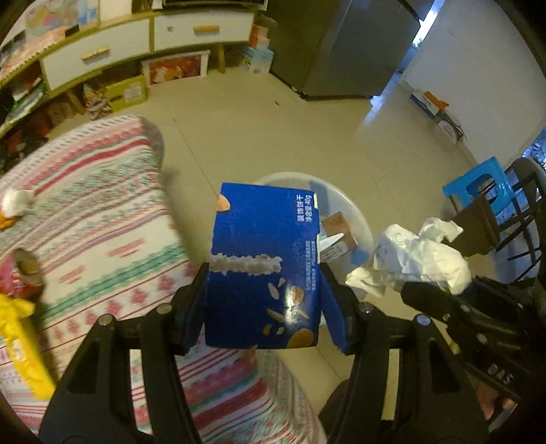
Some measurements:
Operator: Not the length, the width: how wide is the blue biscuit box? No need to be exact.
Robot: 2 inches
